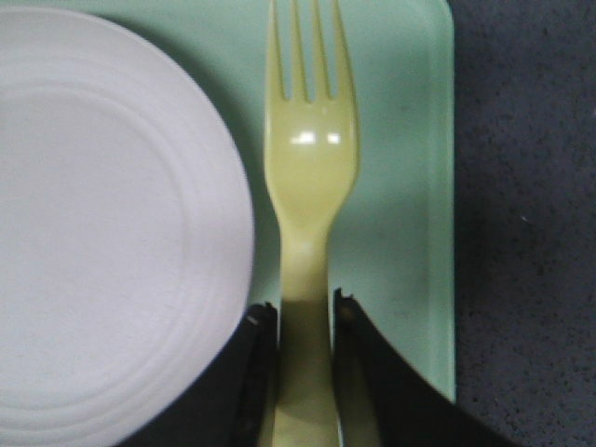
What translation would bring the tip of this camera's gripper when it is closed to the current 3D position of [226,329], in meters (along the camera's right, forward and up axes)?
(-0.035, 0.099, -0.023)

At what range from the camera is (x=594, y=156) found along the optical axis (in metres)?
0.224

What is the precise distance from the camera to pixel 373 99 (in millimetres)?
229

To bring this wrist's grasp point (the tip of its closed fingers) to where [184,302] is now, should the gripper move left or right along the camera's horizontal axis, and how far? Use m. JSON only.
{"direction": "left", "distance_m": 0.058}

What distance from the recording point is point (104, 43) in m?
0.230

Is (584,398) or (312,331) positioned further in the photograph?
(584,398)

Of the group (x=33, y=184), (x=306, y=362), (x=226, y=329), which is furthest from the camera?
(x=33, y=184)

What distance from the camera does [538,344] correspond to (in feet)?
0.728

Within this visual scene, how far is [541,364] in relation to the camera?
221mm

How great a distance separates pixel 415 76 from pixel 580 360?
158mm

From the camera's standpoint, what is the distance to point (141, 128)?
23.5cm

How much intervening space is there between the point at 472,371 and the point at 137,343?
165 millimetres

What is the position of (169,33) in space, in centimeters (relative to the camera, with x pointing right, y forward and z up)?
(-6.5, 23.7, 9.2)

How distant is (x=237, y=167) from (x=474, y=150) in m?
0.116

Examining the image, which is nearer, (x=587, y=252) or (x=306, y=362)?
(x=306, y=362)

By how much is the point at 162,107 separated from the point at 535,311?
0.682ft

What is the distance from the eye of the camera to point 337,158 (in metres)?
0.121

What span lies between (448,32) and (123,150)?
171 mm

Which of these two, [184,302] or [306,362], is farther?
[184,302]

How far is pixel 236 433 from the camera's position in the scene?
64mm

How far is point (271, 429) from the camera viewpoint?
0.097 m

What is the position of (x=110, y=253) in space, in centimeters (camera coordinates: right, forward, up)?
(-9.3, 23.3, -2.1)

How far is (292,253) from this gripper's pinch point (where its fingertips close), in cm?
2.2

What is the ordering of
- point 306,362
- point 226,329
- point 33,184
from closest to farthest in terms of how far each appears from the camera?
1. point 306,362
2. point 226,329
3. point 33,184

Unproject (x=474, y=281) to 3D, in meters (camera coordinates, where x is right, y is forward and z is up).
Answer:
(0.087, 0.224, -0.034)

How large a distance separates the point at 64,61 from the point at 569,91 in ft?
0.832

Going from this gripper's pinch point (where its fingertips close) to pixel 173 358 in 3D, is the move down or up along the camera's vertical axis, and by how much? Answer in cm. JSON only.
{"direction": "down", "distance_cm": 4.0}
